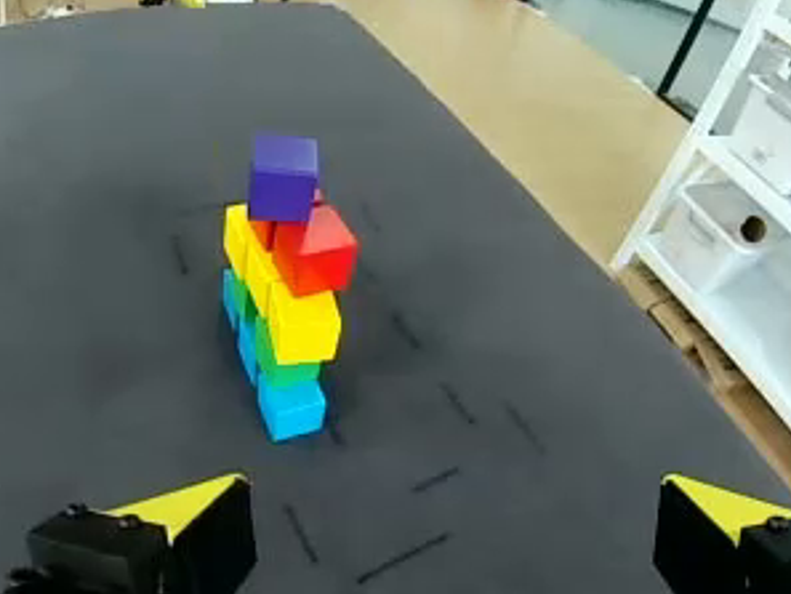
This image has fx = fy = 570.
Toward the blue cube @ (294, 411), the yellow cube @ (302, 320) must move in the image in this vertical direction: down.
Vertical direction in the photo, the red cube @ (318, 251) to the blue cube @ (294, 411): down.
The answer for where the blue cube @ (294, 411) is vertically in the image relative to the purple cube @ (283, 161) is down.
